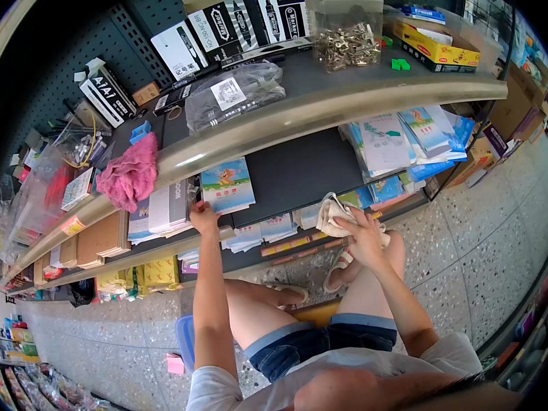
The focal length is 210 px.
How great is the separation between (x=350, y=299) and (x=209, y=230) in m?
0.460

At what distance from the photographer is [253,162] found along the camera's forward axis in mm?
632

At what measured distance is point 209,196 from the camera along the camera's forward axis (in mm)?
578

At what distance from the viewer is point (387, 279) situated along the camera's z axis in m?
0.369

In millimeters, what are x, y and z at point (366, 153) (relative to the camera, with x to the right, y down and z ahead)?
(265, -147, 545)

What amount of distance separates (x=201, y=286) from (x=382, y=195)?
87.7 centimetres

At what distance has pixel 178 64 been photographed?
0.333 meters

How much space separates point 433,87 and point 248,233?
88.3 cm

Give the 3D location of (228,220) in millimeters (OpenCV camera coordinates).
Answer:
(-129, 44, 588)

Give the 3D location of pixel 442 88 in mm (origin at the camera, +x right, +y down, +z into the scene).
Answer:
(313, -214, 245)

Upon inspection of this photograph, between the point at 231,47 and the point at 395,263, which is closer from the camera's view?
the point at 231,47

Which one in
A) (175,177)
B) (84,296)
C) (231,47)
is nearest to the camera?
(175,177)

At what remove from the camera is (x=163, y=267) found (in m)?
0.963

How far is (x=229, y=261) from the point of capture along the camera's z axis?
0.944 m

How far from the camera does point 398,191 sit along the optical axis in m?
0.914

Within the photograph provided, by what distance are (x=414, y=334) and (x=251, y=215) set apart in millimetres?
508

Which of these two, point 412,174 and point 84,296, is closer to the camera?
point 412,174

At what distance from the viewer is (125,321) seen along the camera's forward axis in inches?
41.73

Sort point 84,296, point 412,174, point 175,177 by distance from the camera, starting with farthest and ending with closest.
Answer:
point 84,296 > point 412,174 > point 175,177

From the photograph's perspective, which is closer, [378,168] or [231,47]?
[231,47]

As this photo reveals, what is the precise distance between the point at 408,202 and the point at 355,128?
2.017 ft

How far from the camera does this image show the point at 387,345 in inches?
17.31

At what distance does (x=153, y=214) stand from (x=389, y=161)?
695 millimetres
